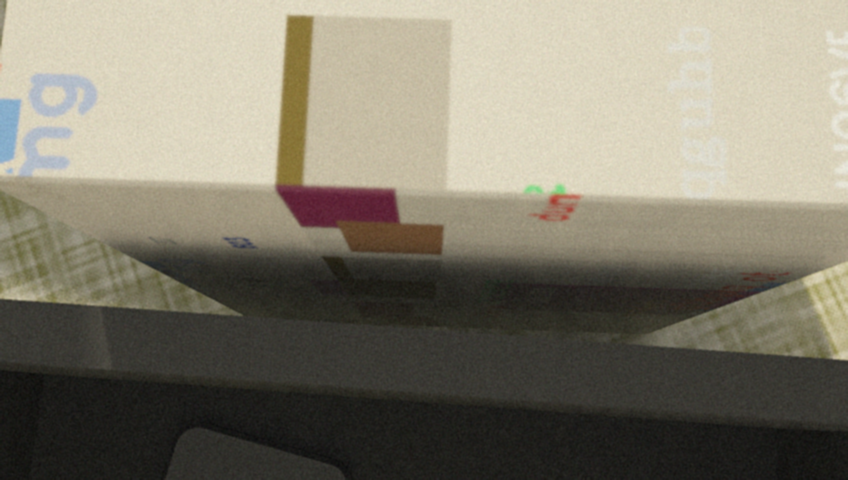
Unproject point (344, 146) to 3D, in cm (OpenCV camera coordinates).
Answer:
(-1.2, -1.4, 13.7)

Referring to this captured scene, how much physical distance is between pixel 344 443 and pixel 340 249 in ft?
0.549

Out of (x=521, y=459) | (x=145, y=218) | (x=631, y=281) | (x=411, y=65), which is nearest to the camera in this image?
(x=411, y=65)

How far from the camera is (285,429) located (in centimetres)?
33.6

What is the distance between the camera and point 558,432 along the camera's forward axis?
0.335m

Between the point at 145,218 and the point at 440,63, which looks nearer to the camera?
the point at 440,63

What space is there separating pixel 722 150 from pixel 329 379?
84 millimetres

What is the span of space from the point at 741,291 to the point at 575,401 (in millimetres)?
73

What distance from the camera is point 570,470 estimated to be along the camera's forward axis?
1.090 feet

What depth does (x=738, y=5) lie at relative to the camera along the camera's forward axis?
14.1 cm

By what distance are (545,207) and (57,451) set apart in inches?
10.33

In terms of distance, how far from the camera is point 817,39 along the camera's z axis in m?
0.140

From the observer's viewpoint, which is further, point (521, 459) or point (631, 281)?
point (521, 459)

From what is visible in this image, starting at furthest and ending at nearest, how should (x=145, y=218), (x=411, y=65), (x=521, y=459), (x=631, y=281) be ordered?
(x=521, y=459)
(x=631, y=281)
(x=145, y=218)
(x=411, y=65)

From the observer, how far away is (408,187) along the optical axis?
0.445ft

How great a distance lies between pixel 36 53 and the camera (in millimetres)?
140

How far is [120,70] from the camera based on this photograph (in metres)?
0.140

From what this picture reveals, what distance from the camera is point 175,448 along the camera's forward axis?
0.327 meters

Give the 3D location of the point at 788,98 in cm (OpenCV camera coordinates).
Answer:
(5.6, -2.2, 13.8)

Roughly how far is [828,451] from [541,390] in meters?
0.164

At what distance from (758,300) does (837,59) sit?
0.223 m

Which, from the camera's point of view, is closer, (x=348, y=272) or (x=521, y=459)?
(x=348, y=272)

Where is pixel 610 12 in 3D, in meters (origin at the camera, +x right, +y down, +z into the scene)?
(0.029, -0.036, 0.141)
